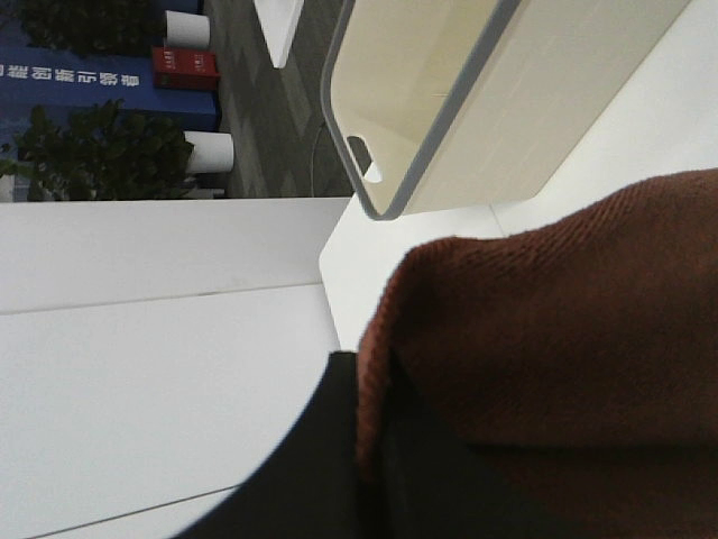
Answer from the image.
Depth of the spot at pixel [683, 71] from the viewer? Tell me briefly.
513 mm from the camera.
which is nearer, the spot at pixel [132, 25] or the spot at pixel [397, 75]
Answer in a sentence.
The spot at pixel [397, 75] is nearer the lens.
i need the depth for the spot at pixel [176, 110]
Tell me briefly.
About 5469 mm from the camera.
Estimate the distance from the camera to the spot at pixel [374, 247]. Answer in a sentence.
Its depth is about 1088 mm.
How much farther from the viewer is the spot at pixel [223, 427] than the spot at pixel [371, 128]? Tell me briefly.
About 337 mm.
How distant is the spot at pixel [397, 75] from the spot at pixel [683, 71]? Answer in a sentence.
My estimate is 362 mm.
